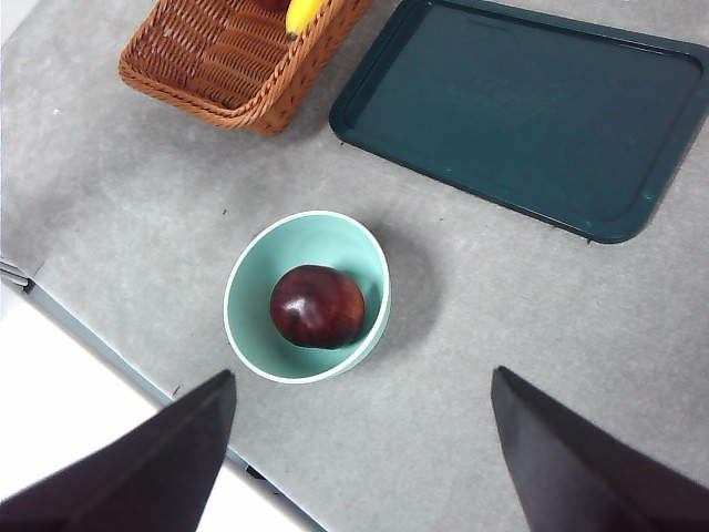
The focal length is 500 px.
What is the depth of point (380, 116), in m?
0.430
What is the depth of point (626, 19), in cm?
38.9
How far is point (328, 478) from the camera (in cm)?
34.0
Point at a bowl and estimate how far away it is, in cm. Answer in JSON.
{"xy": [250, 299], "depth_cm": 35.9}
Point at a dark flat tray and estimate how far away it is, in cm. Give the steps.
Position in the image: (521, 112)
Endpoints: (377, 38), (683, 157)
Size in the image = sqrt((683 - 377)^2 + (157 - 38)^2) = 328 px
True size ≈ 27.2 cm
Depth = focal length * true size / size in the image = 500 * 27.2 / 328 = 41.5 cm
